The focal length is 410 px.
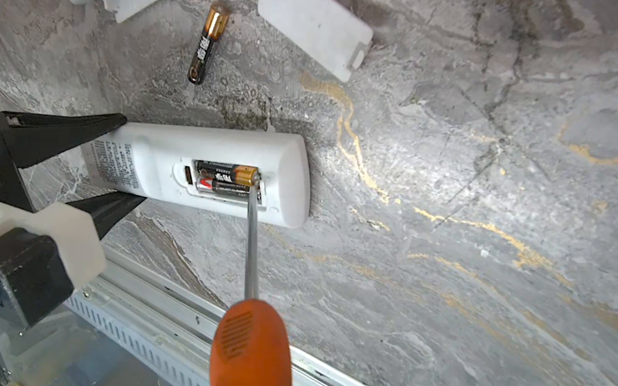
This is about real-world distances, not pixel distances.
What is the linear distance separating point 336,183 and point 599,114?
0.107 meters

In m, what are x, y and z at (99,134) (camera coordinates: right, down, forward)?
(-0.136, -0.035, 0.243)

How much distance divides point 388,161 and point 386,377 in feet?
0.423

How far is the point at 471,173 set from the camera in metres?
0.186

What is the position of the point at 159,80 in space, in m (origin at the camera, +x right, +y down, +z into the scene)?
(-0.099, -0.069, 0.253)

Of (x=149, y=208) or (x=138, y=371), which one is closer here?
(x=149, y=208)

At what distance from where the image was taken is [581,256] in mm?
179

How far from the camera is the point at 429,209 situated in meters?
0.200

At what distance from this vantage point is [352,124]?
20.2cm

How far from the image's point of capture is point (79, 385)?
0.545m

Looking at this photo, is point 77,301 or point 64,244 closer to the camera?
point 64,244

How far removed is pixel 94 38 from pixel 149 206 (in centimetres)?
12.3

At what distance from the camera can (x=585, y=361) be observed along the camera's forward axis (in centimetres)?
19.4

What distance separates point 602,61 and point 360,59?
0.080 meters

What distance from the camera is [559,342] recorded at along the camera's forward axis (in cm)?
19.6

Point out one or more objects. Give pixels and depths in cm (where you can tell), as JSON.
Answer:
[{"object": "orange screwdriver", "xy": [248, 339]}, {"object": "loose battery", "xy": [207, 45], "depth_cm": 21.4}]

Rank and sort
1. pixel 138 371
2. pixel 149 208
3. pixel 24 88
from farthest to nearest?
pixel 138 371 > pixel 24 88 > pixel 149 208

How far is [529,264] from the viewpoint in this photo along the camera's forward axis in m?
0.189
